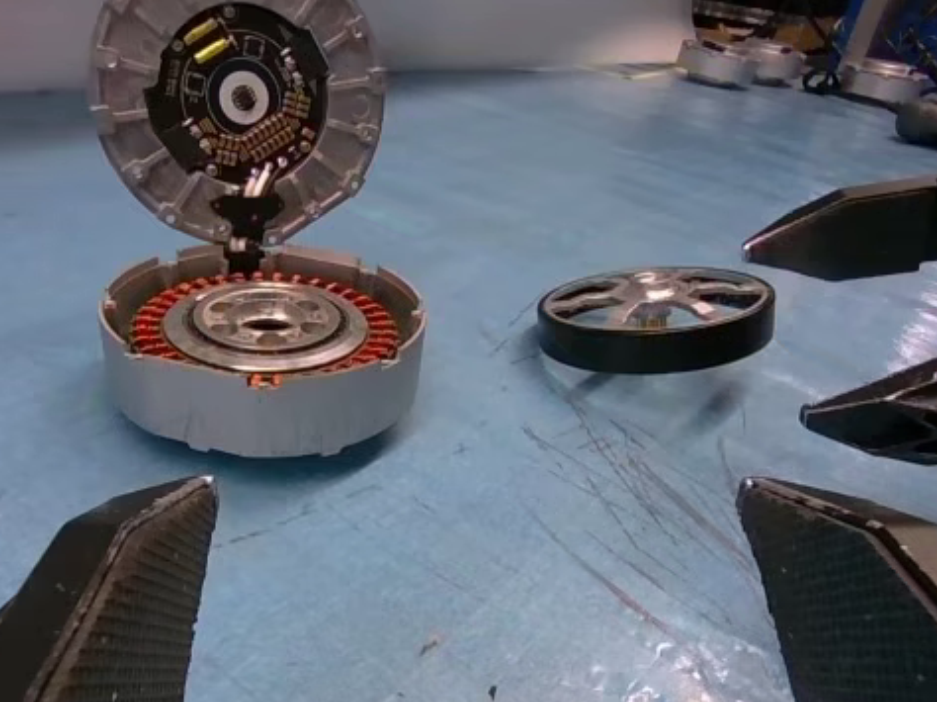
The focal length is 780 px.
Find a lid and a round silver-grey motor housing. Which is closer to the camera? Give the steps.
Lid: at (236, 84), depth ≈ 23.8 cm
Round silver-grey motor housing: at (218, 406), depth ≈ 19.9 cm
Comparison: 19.9 < 23.8
Closer: round silver-grey motor housing
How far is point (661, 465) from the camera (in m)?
0.231
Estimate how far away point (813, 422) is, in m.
0.191
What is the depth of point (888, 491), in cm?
23.5
